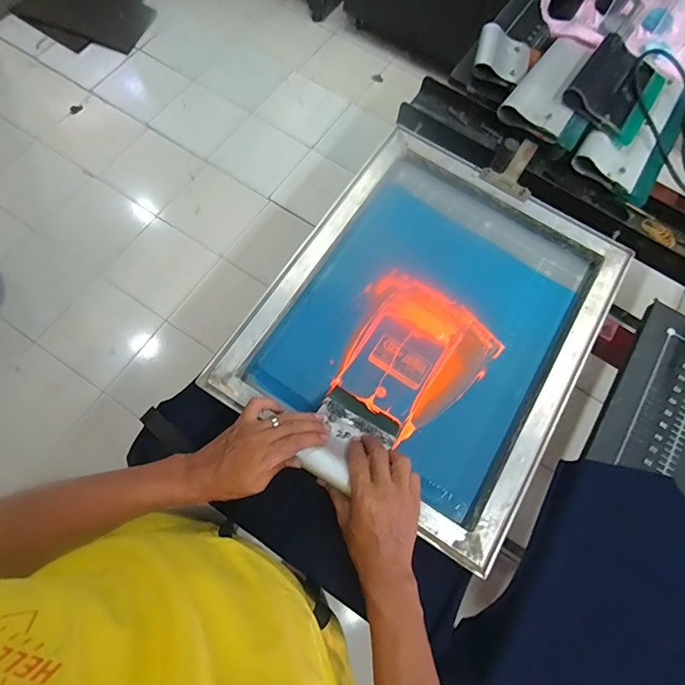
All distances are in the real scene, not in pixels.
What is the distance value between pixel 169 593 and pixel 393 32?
205.1 cm

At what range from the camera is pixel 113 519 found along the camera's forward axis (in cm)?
40.9

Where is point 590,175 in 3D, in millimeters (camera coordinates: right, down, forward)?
(379, -254, 655)

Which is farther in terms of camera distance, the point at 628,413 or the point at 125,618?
the point at 628,413

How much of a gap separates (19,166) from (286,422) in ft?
5.65

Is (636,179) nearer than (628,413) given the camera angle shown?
No

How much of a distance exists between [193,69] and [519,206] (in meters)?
1.71

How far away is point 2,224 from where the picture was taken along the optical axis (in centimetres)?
152.3

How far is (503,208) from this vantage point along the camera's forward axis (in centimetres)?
67.0

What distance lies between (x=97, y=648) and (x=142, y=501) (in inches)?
8.22

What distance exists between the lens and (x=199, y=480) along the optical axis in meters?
0.45

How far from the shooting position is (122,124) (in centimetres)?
162.9

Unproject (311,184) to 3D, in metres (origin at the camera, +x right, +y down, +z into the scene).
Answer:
(-0.120, -0.603, 1.620)

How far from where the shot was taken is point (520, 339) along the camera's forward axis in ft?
2.01

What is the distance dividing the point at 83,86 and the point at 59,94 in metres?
0.11

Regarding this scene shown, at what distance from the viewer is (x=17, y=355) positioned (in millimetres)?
1345

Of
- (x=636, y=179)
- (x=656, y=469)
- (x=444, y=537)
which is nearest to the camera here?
(x=444, y=537)

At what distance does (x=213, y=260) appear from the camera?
1.47 metres

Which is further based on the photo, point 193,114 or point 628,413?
point 193,114

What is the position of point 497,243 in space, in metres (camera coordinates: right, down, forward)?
(0.239, -0.154, 0.662)

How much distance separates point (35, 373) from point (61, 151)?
850 mm

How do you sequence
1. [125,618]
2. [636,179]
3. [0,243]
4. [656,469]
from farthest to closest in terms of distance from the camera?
[0,243] > [636,179] > [656,469] > [125,618]

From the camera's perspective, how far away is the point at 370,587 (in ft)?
1.41
